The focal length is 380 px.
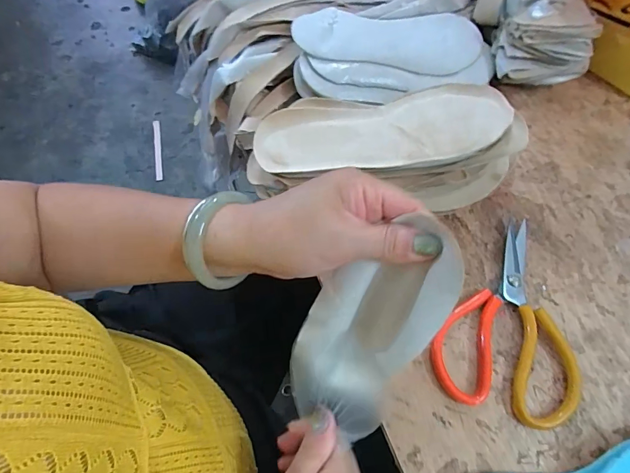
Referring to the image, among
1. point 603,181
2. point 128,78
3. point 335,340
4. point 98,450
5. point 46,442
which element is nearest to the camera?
point 46,442

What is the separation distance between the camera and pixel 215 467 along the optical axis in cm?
28.5

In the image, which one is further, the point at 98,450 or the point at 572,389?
the point at 572,389

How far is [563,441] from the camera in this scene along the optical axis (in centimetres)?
30.8

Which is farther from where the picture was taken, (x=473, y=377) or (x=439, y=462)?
(x=473, y=377)

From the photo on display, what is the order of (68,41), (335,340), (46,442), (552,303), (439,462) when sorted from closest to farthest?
(46,442)
(335,340)
(439,462)
(552,303)
(68,41)

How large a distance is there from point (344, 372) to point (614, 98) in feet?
1.647

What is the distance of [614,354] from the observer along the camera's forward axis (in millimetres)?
342

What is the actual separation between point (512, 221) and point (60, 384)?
1.325ft

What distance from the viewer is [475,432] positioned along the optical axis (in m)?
0.308

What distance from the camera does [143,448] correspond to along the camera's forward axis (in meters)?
0.229

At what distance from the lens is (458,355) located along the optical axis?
1.101ft

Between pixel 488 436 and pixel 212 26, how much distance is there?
0.564 metres

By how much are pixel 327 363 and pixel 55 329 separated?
0.174m

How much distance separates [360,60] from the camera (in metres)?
0.424

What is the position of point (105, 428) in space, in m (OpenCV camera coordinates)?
(-0.114, 0.105, 0.206)

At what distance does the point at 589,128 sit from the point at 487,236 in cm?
22.3

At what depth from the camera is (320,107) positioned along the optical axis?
0.369 metres

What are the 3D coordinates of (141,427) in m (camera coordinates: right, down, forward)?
(-0.107, 0.117, 0.232)

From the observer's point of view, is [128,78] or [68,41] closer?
[128,78]

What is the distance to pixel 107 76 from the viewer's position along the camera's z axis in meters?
1.470

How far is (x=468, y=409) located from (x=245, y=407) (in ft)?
0.802

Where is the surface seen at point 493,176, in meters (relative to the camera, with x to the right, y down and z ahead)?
(0.188, -0.063, 0.395)
